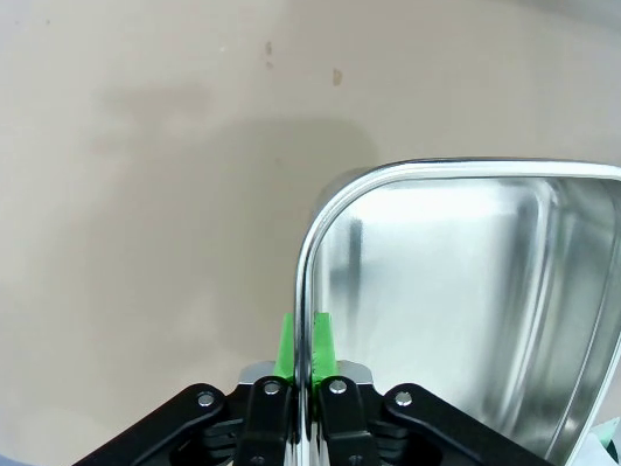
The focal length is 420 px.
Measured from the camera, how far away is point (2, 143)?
0.28 m

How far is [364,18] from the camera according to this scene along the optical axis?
0.31m

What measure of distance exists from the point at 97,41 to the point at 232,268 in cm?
21.6

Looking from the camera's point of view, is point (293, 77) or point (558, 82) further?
point (558, 82)

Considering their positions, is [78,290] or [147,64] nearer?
[147,64]

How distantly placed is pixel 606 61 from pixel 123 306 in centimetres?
54.1

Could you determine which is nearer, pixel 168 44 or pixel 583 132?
pixel 168 44

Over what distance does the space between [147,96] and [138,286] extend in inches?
6.08

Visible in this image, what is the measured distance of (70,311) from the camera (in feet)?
1.06

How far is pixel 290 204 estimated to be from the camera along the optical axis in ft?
1.10

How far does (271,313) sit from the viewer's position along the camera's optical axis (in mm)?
352

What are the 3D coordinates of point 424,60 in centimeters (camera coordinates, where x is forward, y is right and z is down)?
(32.5, 9.6, -14.4)

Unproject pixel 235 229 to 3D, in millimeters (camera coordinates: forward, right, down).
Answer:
(332, -60, -3)

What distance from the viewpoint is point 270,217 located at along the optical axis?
33.4 centimetres

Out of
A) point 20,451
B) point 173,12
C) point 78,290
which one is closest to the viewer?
point 173,12

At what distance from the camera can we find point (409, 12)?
315mm

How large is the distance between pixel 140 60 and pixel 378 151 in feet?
0.67

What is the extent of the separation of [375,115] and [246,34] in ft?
0.39

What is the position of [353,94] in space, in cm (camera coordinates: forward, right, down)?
(32.3, 3.4, -11.0)

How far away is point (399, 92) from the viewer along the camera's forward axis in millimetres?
328

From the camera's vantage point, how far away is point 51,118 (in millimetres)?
288

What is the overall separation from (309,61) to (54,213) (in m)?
0.24

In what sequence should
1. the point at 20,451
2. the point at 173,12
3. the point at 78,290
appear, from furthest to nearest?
the point at 20,451, the point at 78,290, the point at 173,12
